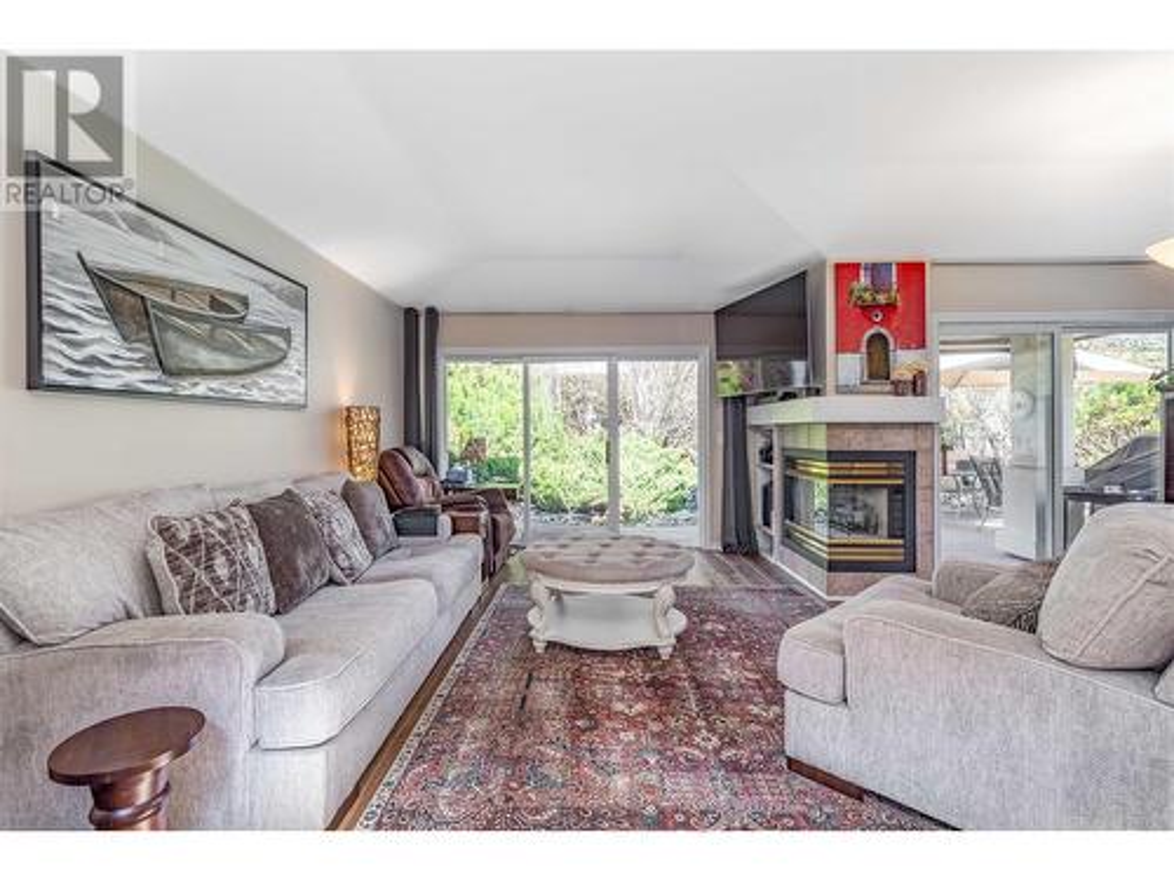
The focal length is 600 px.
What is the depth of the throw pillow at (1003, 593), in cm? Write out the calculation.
Endpoints: (961, 606), (1037, 627)
Real span ≈ 24.0 cm
Apparent span = √((1037 - 961)² + (627 - 606)²) = 79 px
Depth = focal length × real span / apparent span = 600 × 24.0 / 79 = 182.3 cm
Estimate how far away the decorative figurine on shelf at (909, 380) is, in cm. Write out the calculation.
Endpoints: (890, 378), (928, 378)
Real span ≈ 25.5 cm
Apparent span = 928 - 890 = 38 px
Depth = focal length × real span / apparent span = 600 × 25.5 / 38 = 402.6 cm
